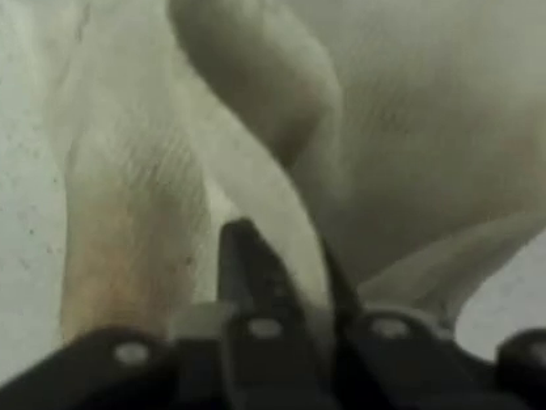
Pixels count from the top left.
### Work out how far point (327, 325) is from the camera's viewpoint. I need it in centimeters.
Approx. 14.0 cm

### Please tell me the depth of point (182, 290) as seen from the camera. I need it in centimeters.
Approx. 18.3 cm

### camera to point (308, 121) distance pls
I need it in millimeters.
Approx. 173 mm

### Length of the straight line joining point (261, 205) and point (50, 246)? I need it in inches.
Approx. 9.0 in

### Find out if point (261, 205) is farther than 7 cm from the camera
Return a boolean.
True

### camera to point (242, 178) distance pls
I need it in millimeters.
Approx. 169 mm

